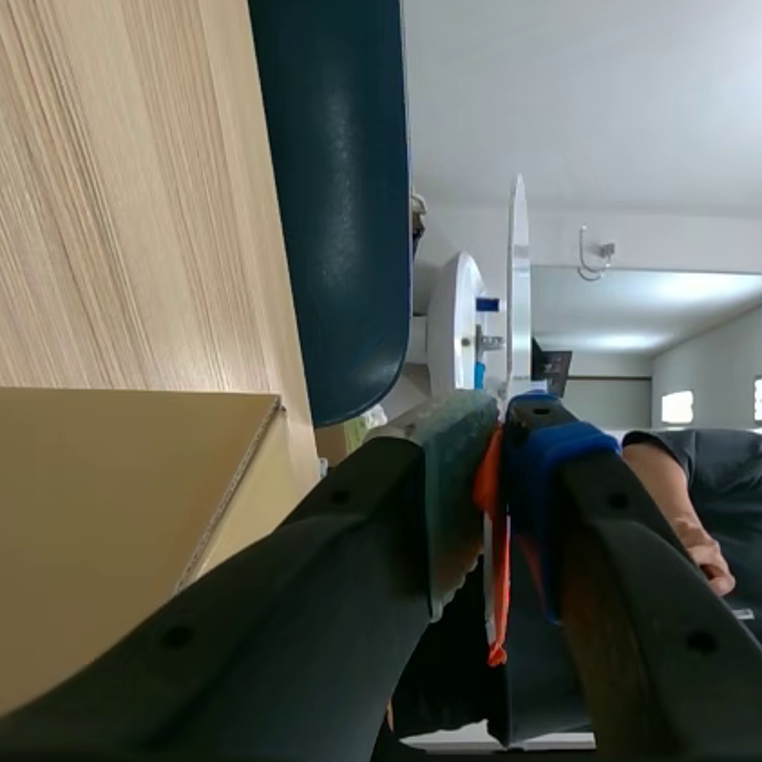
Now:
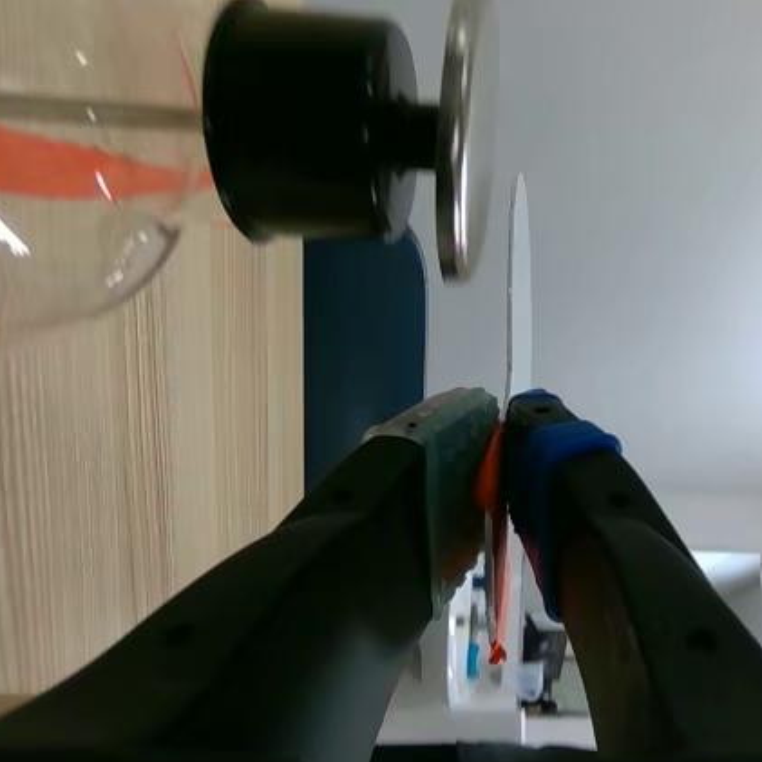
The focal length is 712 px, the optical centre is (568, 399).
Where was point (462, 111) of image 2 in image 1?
moved
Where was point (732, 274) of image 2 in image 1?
out of view
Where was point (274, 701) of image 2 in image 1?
on the gripper
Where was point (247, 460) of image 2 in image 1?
[196, 151]
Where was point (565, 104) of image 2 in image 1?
out of view
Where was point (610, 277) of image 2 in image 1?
out of view
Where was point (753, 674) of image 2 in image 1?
on the gripper
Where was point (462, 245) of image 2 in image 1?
moved
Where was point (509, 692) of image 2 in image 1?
hidden
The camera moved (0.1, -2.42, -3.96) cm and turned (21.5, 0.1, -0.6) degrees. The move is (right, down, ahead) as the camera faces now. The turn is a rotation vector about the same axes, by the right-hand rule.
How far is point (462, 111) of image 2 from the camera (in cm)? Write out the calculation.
Same point in image 1: it moved, so can't triangulate
Depth by eye ≈ 9.8 cm
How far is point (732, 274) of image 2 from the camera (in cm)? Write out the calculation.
Same point in image 1: out of view, so can't triangulate
Depth by eye ≈ 147.1 cm
